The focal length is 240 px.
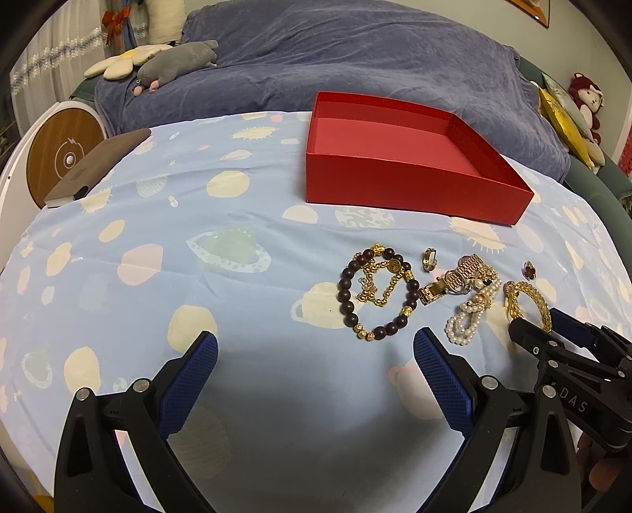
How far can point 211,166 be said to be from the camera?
247 millimetres

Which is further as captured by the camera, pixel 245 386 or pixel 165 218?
pixel 165 218

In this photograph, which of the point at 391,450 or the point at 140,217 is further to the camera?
the point at 140,217

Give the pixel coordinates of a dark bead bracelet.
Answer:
[375, 292]

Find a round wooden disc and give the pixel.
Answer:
(63, 157)

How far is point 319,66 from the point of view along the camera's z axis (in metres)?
0.743

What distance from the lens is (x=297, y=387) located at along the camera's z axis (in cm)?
12.0

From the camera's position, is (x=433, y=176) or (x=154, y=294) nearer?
(x=154, y=294)

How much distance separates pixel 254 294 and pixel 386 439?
0.118 metres

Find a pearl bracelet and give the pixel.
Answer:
[469, 315]

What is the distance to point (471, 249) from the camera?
185mm

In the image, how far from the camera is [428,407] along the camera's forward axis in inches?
4.39

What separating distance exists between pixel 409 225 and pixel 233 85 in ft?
2.727

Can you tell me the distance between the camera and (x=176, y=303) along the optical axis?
0.475 ft

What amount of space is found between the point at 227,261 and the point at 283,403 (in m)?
0.104

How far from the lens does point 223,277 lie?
160mm

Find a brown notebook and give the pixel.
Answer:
(94, 166)

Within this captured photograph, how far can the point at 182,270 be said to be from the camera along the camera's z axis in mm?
161

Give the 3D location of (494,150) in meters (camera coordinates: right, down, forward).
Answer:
(0.231, -0.150, 0.230)

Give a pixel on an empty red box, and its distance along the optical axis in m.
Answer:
(410, 166), 0.176 m

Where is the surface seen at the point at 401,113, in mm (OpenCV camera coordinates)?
(138, -252, 332)

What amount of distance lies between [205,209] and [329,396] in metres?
0.183

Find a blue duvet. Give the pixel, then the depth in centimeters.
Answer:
[355, 59], 79.4 centimeters
